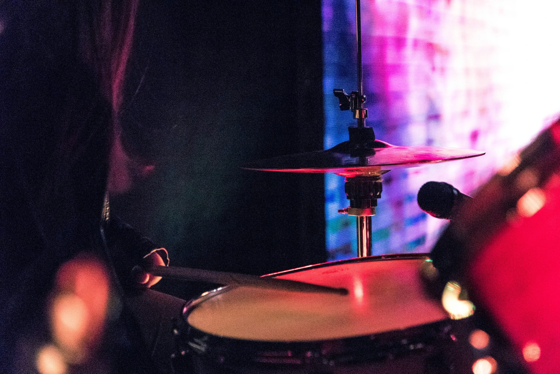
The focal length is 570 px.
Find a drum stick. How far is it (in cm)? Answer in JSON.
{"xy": [240, 280], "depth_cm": 70.4}
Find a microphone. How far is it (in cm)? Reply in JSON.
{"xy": [440, 199], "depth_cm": 87.2}
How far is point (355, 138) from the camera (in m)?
0.935
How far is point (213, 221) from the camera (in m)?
1.220
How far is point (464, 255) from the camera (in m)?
0.540
